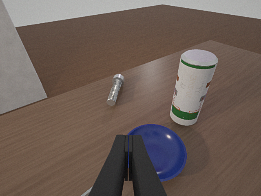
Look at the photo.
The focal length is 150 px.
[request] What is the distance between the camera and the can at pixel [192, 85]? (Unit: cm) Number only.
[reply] 23.5
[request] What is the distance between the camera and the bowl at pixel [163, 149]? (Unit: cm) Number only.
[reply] 25.2
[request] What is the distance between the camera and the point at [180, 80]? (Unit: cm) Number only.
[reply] 24.6
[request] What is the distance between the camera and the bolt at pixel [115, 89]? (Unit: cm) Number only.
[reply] 35.7
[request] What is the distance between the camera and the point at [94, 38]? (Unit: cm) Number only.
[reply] 269.0
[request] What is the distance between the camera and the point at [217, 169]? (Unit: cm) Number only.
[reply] 22.9
